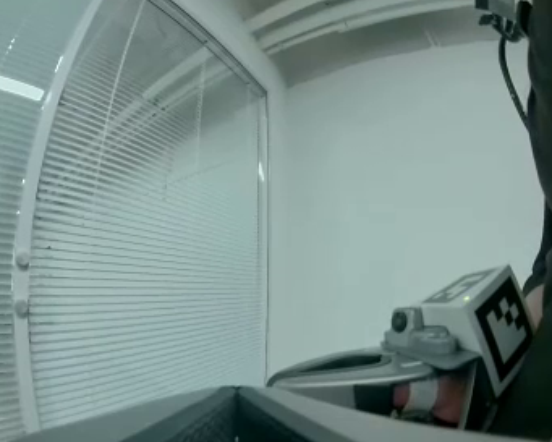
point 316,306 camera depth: 42.7 inches
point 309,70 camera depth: 61.5 inches
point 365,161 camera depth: 48.4 inches
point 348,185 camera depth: 48.0 inches
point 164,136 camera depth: 27.5 inches
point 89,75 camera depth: 19.7 inches
